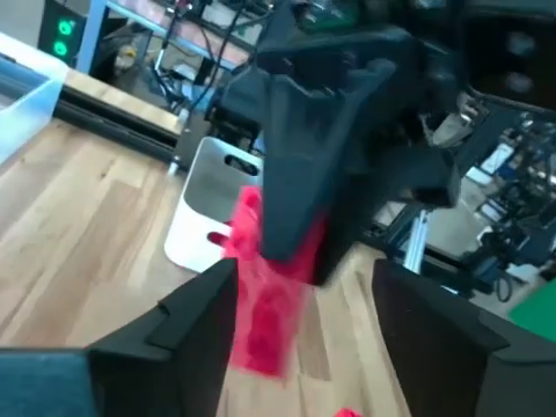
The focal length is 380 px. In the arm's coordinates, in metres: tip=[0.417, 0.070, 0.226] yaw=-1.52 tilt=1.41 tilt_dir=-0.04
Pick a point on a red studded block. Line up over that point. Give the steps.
Red studded block: pixel (273, 289)
Spot straight below the gripper: (251, 364)
Error right in the image ≈ -0.001 m
Error up in the image ≈ 0.018 m
Image right, in the arm's axes = (cos(yaw), sin(yaw)) = (cos(-1.52), sin(-1.52)) = (0.051, -0.999)
Image up, in the arm's axes = (-sin(yaw), cos(yaw)) = (0.999, 0.051)
Move = error right × image right + error up × image up = -0.001 × (0.051, -0.999) + 0.018 × (0.999, 0.051) = (0.018, 0.002) m
Goal = tip + move = (0.417, 0.070) + (0.018, 0.002) = (0.435, 0.072) m
Distance to move = √(0.018² + 0.002²) = 0.018 m
Lined up before moving (within 0.02 m)? 0.018 < 0.02, so yes
